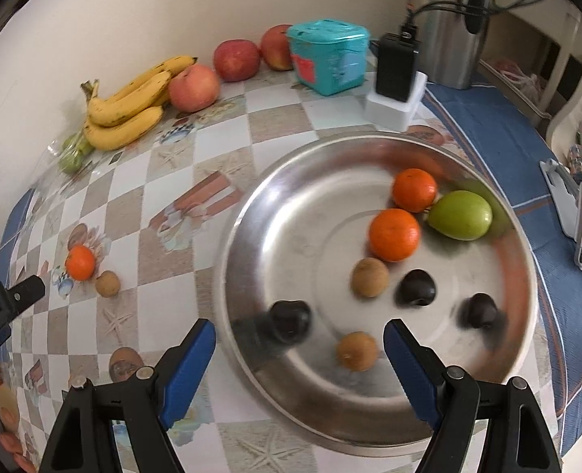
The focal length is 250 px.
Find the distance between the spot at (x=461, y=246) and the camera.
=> 167 millimeters
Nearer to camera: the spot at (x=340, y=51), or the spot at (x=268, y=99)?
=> The spot at (x=340, y=51)
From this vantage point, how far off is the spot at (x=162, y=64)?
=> 278 millimeters
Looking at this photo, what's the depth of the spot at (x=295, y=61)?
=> 259 millimeters
